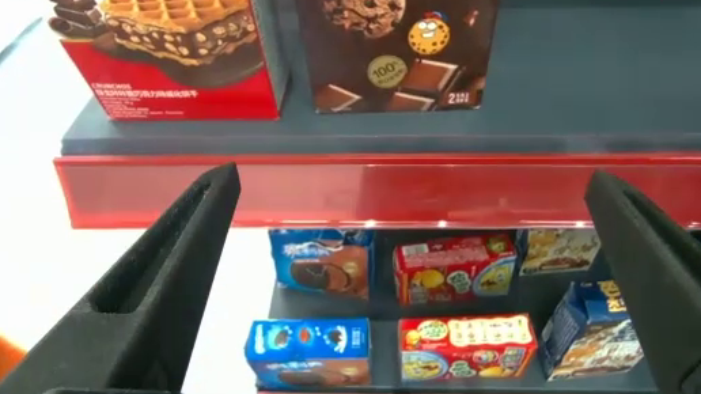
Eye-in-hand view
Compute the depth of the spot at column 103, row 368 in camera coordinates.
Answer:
7.1 cm
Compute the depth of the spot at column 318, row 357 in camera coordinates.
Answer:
47.1 cm
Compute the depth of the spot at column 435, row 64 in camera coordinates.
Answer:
21.8 cm
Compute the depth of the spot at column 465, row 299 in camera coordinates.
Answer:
58.9 cm
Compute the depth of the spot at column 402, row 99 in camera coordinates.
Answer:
23.4 cm
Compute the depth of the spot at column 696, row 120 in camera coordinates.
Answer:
21.9 cm
